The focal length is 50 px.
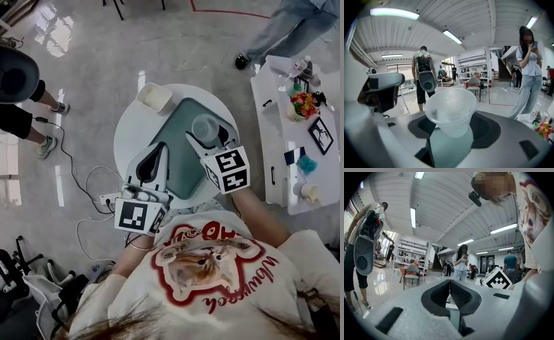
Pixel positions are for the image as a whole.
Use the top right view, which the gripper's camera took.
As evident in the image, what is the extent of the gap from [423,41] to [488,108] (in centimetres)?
383.3

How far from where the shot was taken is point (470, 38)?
2.18 metres

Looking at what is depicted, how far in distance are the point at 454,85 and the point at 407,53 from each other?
439.6 centimetres

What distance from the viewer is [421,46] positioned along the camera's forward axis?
239.6 centimetres

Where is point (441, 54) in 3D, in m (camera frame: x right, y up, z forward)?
(-0.643, 2.490, 4.009)

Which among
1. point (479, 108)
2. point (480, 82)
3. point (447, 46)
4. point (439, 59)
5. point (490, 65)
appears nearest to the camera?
point (479, 108)

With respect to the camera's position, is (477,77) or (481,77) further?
(481,77)

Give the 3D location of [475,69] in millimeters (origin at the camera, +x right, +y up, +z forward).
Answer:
(1654, 877, 2886)

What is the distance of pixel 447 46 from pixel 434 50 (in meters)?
1.01

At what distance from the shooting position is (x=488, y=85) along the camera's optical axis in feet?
8.79

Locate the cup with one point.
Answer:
[450, 108]

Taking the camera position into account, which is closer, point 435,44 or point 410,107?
point 410,107

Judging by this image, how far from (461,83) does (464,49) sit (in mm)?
2575

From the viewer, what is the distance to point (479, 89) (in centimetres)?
144.3

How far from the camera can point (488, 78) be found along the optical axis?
2557 millimetres

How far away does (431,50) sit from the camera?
3147mm

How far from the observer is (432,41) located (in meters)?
2.19

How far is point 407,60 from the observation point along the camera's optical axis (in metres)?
3.55
